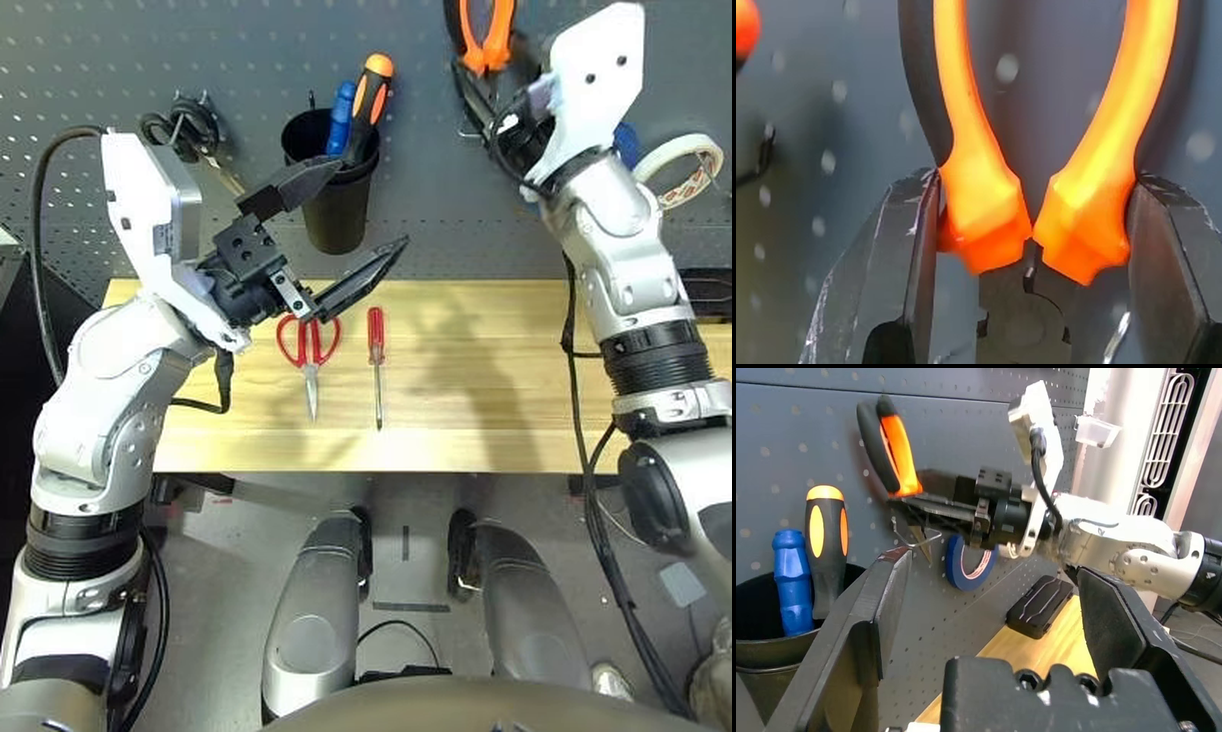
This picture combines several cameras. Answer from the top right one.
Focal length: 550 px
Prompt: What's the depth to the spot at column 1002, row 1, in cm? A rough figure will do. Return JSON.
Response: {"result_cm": 13}

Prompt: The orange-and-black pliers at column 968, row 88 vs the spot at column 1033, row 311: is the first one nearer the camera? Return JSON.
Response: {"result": true}

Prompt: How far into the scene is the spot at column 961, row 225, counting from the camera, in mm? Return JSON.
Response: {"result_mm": 124}

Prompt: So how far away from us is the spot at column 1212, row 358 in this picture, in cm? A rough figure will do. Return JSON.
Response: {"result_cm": 9}

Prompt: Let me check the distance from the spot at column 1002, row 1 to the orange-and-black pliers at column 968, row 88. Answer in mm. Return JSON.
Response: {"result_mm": 28}

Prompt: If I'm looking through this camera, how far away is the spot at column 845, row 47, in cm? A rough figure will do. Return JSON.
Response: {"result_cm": 16}

